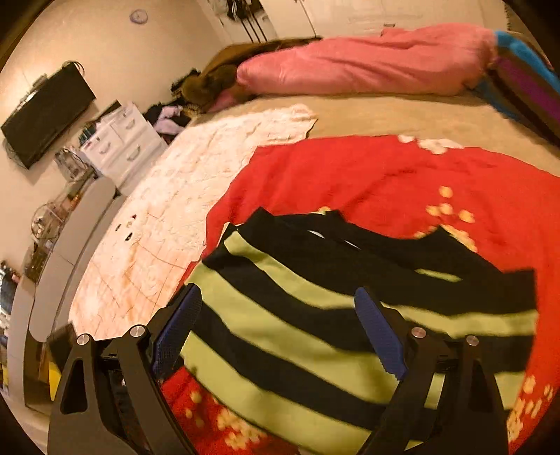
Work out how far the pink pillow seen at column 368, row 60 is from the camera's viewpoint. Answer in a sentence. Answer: That's 41.2 cm.
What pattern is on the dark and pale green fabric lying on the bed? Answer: Wide stripes
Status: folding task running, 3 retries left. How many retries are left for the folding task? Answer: There are 3 retries left.
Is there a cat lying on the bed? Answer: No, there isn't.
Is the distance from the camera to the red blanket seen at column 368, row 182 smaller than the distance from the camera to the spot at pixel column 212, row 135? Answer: yes
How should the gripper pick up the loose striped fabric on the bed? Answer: Pinch a raised fold or edge gently and lift slowly so it doesn't drag the bedding underneath.
